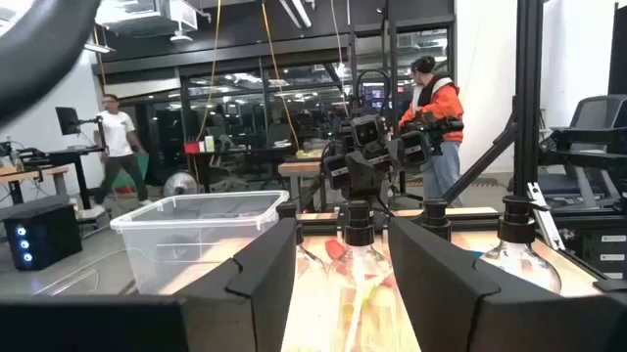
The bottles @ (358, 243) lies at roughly 12.4 in from the camera.
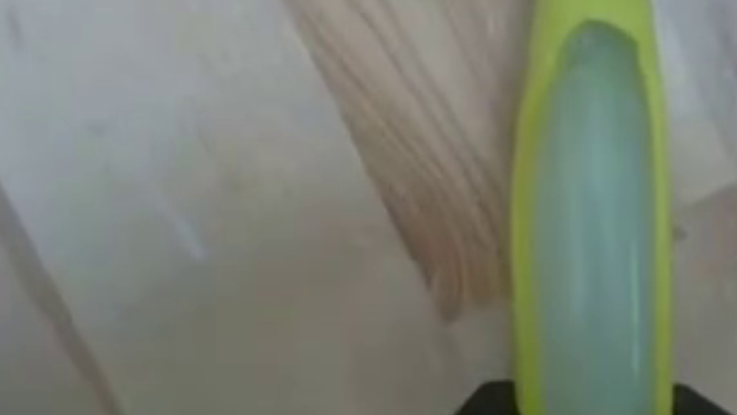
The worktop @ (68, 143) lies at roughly 4.7 in from the camera.
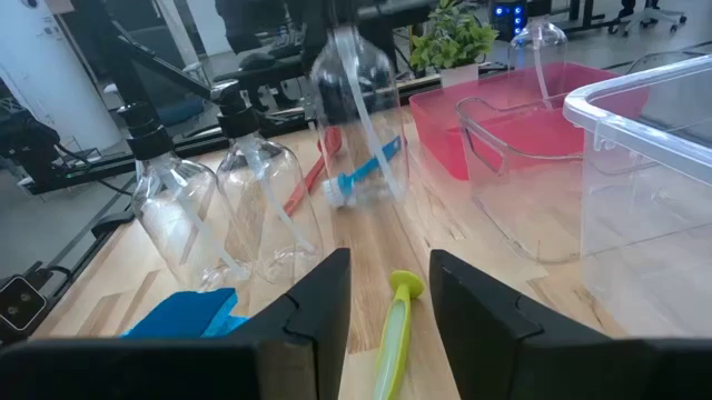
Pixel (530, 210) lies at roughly 14.4 in from the camera.
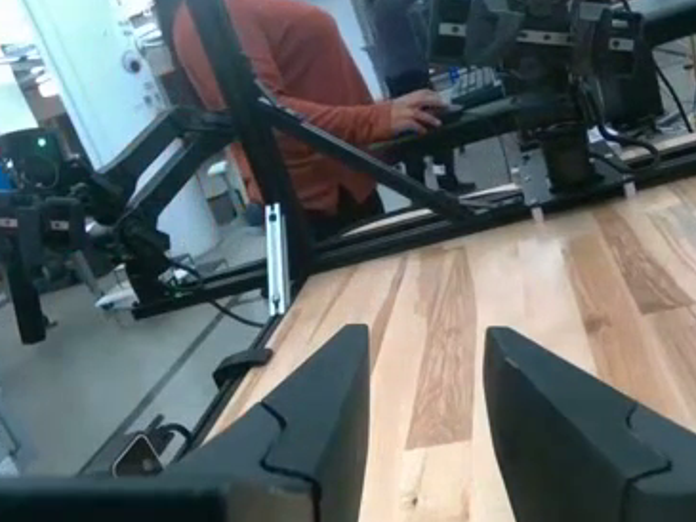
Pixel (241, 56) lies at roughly 29.5 in from the camera.
